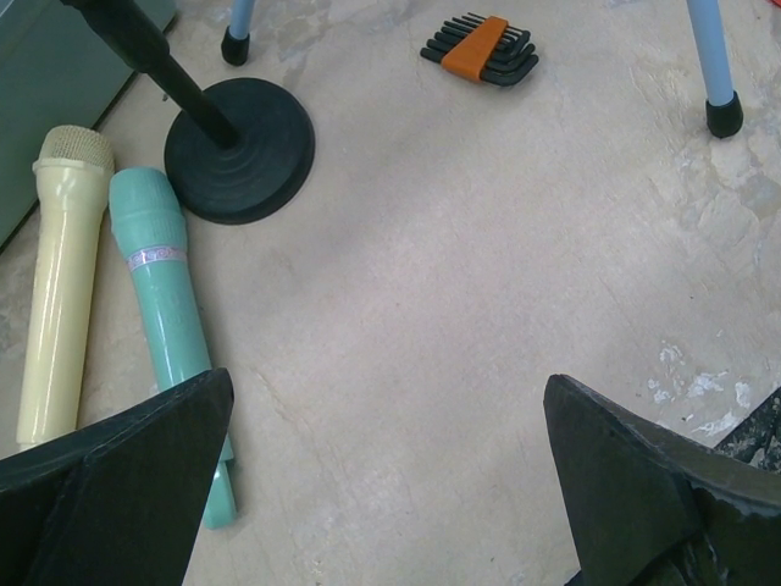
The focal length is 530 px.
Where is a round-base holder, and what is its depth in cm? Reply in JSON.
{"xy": [236, 182], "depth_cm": 35.9}
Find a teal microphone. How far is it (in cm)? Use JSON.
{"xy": [149, 226], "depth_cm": 33.7}
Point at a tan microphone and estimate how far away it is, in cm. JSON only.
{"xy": [73, 167], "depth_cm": 35.0}
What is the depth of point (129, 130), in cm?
40.2
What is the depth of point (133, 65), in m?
0.272
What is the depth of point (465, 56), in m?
0.358
